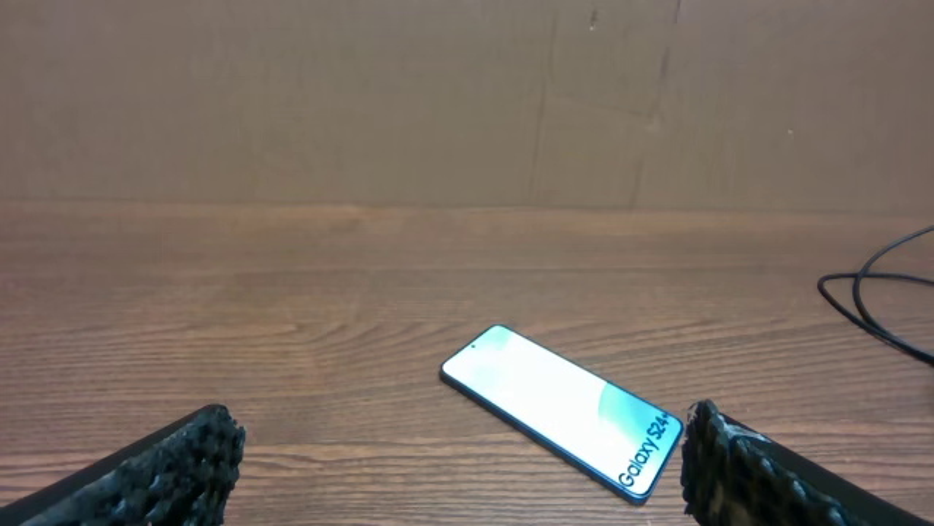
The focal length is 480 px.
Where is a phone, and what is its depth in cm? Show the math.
Location: (601, 428)
Edge pixels: (454, 354), (665, 465)
Size in pixels = √((665 - 454)² + (465 - 354)²) = 238 px
True size ≈ 15.8 cm
Distance from the camera = focal length × true size / size in pixels = 480 × 15.8 / 238 = 31.9 cm
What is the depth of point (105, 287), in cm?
42.9
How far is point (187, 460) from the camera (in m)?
0.079
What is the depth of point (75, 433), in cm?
29.1
